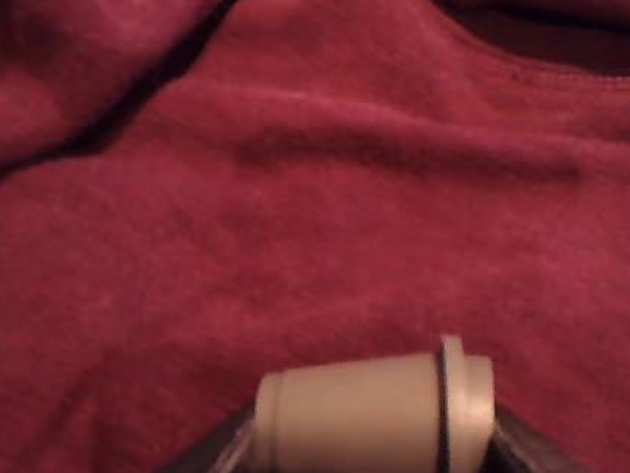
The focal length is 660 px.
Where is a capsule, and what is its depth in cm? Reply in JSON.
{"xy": [372, 429], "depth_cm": 11.3}
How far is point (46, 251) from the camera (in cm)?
14.9
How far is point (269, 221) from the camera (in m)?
0.164
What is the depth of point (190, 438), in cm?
12.8
